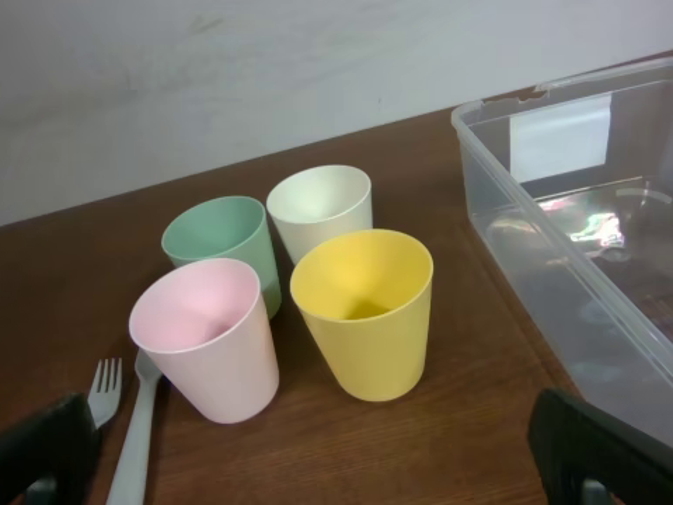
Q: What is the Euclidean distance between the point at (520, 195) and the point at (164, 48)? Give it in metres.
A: Approximately 0.460 metres
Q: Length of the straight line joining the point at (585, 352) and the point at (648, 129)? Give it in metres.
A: Approximately 0.229 metres
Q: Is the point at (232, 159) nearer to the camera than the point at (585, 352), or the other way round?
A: The point at (585, 352)
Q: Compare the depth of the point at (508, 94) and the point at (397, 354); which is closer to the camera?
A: The point at (397, 354)
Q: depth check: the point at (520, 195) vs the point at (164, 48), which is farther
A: The point at (164, 48)
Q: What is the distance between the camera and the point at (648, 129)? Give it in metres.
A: Approximately 0.375 metres
